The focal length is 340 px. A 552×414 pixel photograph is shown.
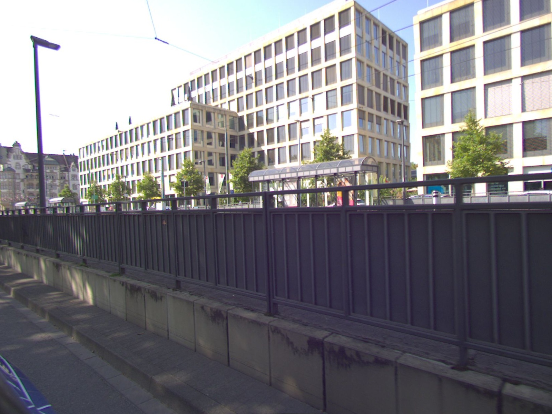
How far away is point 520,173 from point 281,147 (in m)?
39.4

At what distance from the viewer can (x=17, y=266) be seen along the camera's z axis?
8257mm

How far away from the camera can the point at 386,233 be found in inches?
523

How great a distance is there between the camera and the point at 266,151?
211 ft

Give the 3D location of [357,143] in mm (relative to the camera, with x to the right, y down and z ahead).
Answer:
(12355, -9288, 51288)

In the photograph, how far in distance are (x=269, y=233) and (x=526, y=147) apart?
25.0 meters

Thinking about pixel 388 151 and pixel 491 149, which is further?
pixel 388 151

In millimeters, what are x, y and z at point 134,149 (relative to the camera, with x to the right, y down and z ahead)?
(-31155, -12377, 77244)

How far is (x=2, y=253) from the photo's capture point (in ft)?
30.9

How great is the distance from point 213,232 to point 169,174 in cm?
5220

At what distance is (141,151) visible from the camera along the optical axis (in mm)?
75422

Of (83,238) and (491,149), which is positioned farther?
(491,149)

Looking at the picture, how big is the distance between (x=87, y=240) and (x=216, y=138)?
2463 inches

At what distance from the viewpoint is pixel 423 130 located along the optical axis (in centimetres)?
3376

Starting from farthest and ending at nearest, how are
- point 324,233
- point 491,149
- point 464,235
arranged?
point 491,149 > point 324,233 > point 464,235

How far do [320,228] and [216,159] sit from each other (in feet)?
175

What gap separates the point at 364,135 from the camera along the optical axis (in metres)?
52.6

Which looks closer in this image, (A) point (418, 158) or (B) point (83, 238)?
(B) point (83, 238)

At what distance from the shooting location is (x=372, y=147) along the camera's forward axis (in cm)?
5528

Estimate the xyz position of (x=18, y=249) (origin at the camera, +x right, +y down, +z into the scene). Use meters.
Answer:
(-6.13, 0.98, 8.44)

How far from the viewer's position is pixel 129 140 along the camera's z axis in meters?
79.1

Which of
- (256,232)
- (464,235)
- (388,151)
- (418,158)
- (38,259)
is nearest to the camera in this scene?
(464,235)

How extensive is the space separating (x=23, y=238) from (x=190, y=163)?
44.3 metres
